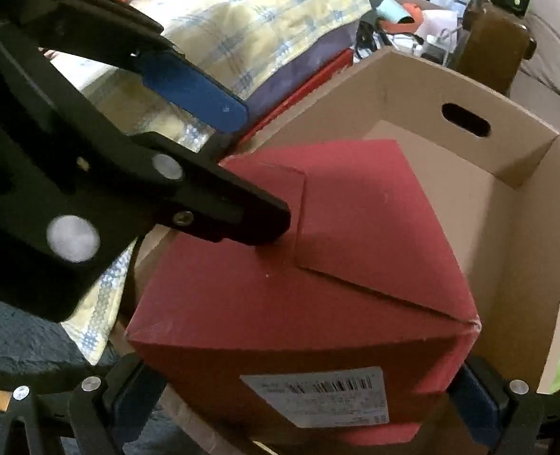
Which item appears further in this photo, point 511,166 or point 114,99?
point 511,166

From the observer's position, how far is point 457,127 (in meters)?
0.285

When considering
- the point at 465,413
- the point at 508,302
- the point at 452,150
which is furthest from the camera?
the point at 452,150

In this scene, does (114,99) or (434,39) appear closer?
(114,99)

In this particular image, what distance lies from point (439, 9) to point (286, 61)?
2.033 feet

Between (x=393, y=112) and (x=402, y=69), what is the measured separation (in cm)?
6.3

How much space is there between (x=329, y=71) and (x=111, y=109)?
22.2 centimetres

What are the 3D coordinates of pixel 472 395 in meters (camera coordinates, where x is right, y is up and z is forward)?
(0.054, -0.048, 0.059)

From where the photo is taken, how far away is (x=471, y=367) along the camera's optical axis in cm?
6.5

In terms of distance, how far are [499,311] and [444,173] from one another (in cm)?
17.4

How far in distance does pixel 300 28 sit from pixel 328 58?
8.7 centimetres

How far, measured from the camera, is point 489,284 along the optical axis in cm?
21.9

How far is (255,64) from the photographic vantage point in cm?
15.9

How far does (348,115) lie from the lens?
0.873 feet

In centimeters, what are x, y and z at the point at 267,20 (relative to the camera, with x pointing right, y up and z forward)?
(-1.2, 13.5, 15.5)

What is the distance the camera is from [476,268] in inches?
9.08

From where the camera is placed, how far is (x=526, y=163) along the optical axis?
0.239 metres

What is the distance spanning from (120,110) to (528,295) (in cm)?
27.5

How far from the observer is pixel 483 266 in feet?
0.754

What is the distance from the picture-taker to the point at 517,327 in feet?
0.468

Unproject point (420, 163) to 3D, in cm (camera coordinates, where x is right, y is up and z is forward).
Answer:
(16.2, 7.6, 30.6)

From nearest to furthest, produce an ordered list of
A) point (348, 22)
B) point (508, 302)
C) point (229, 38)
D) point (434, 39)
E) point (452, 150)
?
point (229, 38)
point (508, 302)
point (348, 22)
point (452, 150)
point (434, 39)

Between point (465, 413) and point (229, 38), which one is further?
point (229, 38)
